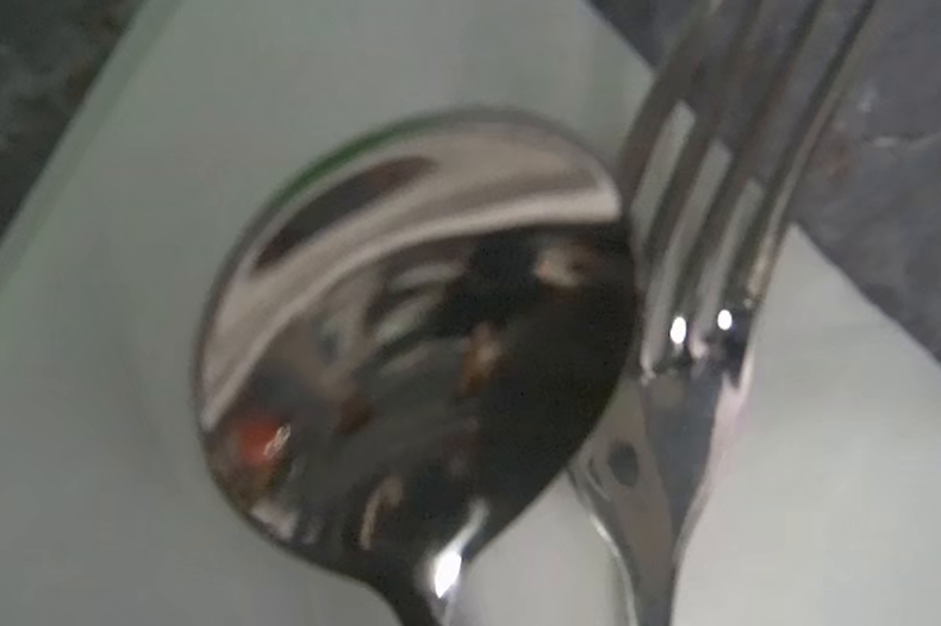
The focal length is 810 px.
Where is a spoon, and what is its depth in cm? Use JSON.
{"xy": [344, 452], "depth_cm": 7.6}
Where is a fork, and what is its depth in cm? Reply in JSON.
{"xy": [646, 468], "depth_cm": 8.8}
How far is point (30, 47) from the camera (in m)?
0.064
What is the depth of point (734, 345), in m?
0.086
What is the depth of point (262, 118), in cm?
6.8
